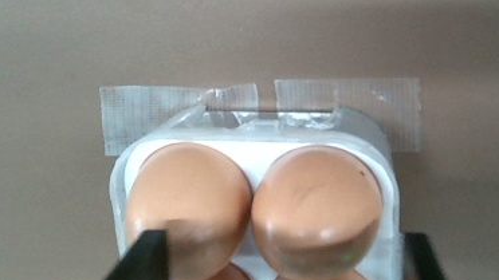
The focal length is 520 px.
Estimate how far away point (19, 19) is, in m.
0.21
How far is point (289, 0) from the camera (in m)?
0.20
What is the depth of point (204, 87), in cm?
20.9
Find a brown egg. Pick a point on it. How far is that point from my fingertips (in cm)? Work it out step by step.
Where the fingertips would meet: pixel (288, 253), depth ≈ 16.4 cm
Brown egg: pixel (189, 190), depth ≈ 16.8 cm
Ahead = object depth - fingertip depth = 16.8 - 16.4 = 0.4 cm
Right of the fingertips ≈ -3.2 cm
Down from the fingertips ≈ -1.9 cm
Distance = √(ahead² + right² + down²) = √(0.4² + (-3.2)² + (-1.9)²) = 3.7 cm
